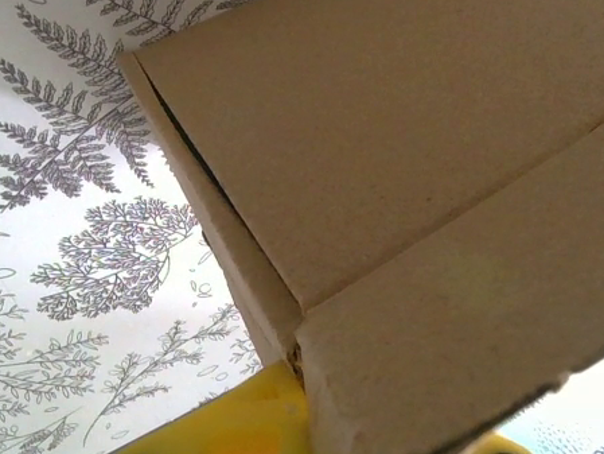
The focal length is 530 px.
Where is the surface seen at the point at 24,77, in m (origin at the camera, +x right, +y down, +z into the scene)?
(-0.089, -0.048, 0.168)

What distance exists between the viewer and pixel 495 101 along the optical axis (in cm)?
9.1

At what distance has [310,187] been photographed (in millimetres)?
91

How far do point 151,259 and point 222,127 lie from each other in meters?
0.127

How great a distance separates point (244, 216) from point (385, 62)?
0.046m

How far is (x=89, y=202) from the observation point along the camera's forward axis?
0.662 feet

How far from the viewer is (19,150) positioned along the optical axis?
17.9 cm

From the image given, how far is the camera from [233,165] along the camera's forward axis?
105mm

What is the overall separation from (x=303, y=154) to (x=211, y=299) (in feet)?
0.566

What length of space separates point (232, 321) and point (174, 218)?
0.074 metres

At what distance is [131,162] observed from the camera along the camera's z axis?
0.200m

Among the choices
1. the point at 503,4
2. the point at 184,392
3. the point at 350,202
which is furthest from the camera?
the point at 184,392

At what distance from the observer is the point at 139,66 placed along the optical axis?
0.538 ft

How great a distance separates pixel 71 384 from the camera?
248mm

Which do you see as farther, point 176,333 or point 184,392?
point 184,392

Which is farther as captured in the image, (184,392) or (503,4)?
(184,392)

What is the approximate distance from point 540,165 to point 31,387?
23.9 centimetres

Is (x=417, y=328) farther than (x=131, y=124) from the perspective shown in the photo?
No

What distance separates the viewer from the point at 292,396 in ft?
0.267

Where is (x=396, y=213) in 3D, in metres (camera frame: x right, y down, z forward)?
(0.015, -0.002, 0.081)

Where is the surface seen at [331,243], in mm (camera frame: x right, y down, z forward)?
(5, 2, 82)

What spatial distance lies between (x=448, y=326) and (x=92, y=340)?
8.33 inches

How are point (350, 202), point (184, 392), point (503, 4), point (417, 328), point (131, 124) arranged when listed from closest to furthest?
1. point (417, 328)
2. point (350, 202)
3. point (503, 4)
4. point (131, 124)
5. point (184, 392)
